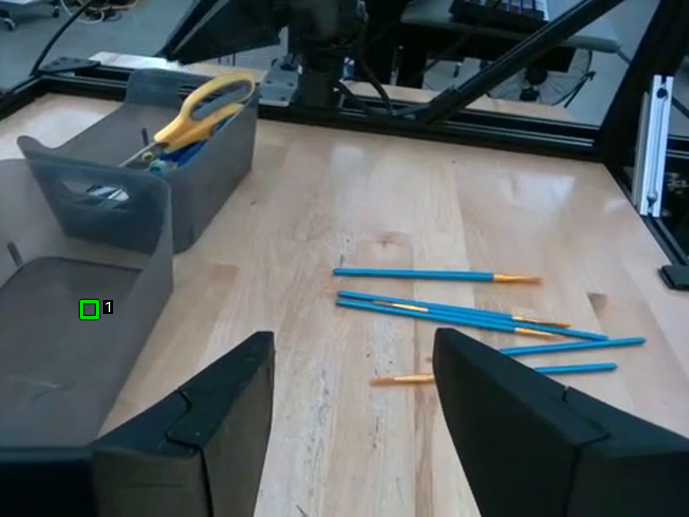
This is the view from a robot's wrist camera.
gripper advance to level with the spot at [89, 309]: 0.202 metres
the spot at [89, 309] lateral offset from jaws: Left 0.167 metres
